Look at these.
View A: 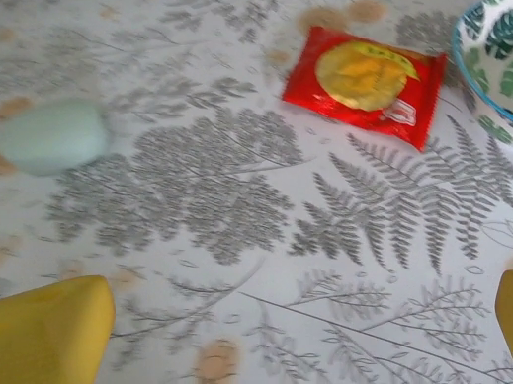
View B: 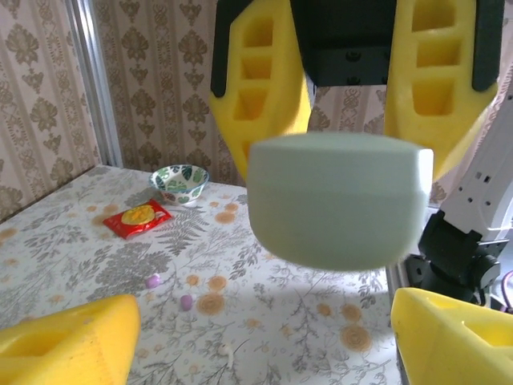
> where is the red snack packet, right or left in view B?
Left
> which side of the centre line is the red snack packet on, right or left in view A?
Right
